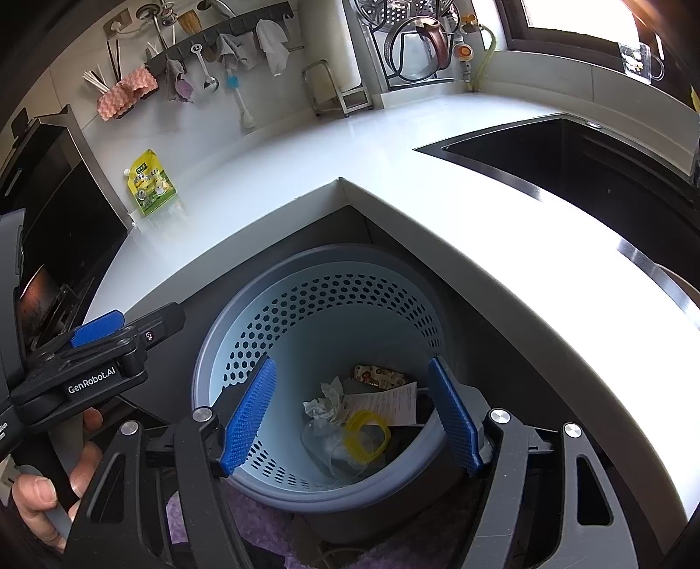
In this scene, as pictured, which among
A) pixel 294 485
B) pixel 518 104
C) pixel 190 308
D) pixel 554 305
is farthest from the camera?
pixel 518 104

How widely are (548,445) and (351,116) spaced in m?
0.677

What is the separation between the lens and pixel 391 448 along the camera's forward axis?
0.330 meters

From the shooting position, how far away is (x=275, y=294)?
0.323 meters

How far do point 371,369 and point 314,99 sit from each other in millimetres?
755

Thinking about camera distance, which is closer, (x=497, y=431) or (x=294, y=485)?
(x=497, y=431)

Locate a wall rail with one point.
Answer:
(218, 39)

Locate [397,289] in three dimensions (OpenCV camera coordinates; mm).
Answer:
(49, -10, 287)

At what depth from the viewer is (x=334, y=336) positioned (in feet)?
1.291

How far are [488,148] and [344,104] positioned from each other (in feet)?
1.295

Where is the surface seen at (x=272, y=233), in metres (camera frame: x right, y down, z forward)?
(-0.086, -0.071, 0.280)

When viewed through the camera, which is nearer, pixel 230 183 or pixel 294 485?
pixel 294 485

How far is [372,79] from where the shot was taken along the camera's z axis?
486mm

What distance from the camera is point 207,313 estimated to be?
0.301 meters

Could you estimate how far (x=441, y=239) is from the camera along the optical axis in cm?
16.1

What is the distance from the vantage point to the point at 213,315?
307 mm

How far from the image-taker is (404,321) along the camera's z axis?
0.318 m

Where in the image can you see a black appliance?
(52,210)

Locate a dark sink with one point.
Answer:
(568, 161)

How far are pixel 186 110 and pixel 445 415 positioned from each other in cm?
87.8
